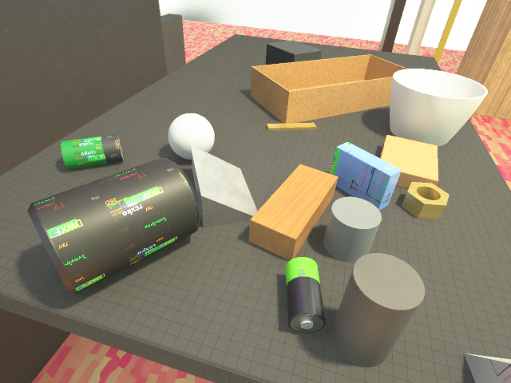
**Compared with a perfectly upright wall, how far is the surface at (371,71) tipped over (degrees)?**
0

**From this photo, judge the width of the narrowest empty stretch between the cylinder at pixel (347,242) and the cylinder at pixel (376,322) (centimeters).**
5.0

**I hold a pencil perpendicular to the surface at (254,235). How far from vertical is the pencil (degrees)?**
90

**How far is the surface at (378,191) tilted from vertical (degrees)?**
0

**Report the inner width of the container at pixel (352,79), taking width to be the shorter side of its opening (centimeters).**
12.3

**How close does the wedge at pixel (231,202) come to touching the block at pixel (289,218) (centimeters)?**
0.6

